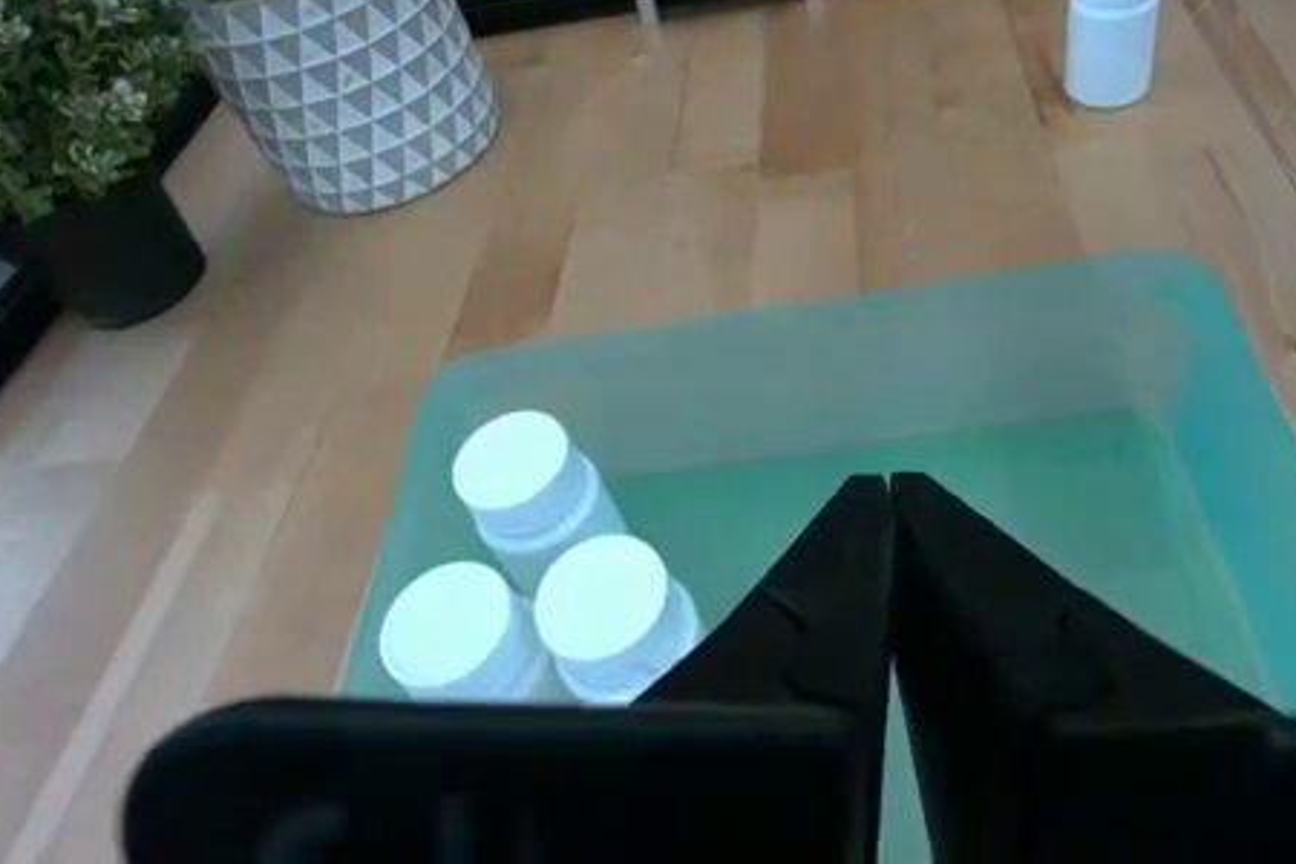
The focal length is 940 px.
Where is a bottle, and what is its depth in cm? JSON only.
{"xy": [522, 473], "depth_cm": 27.4}
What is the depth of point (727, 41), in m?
0.59
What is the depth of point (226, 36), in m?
0.44
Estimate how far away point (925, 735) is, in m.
0.08
